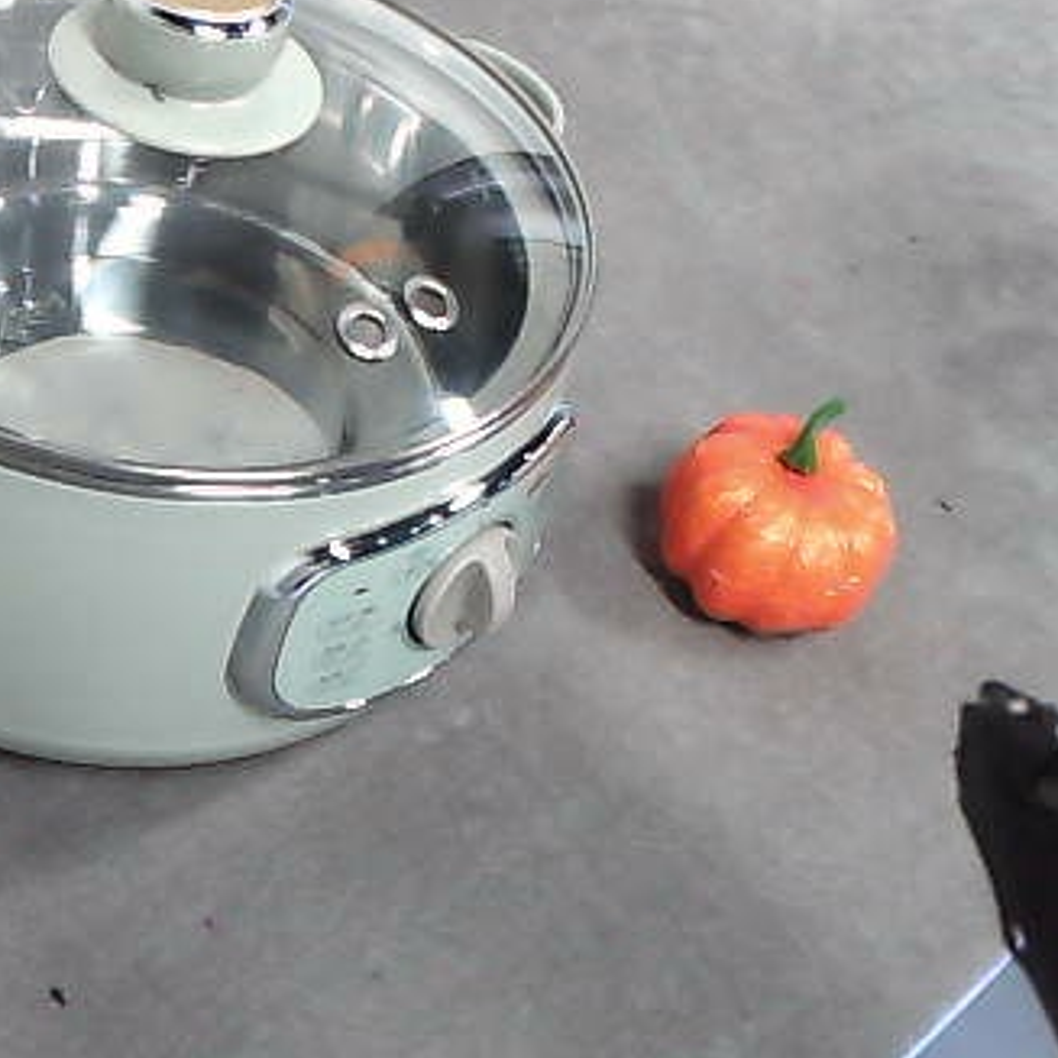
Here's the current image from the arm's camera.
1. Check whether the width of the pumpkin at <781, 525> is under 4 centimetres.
No.
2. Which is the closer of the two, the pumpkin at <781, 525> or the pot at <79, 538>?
The nearer one is the pot.
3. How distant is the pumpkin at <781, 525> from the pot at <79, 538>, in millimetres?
Looks like 254 millimetres.
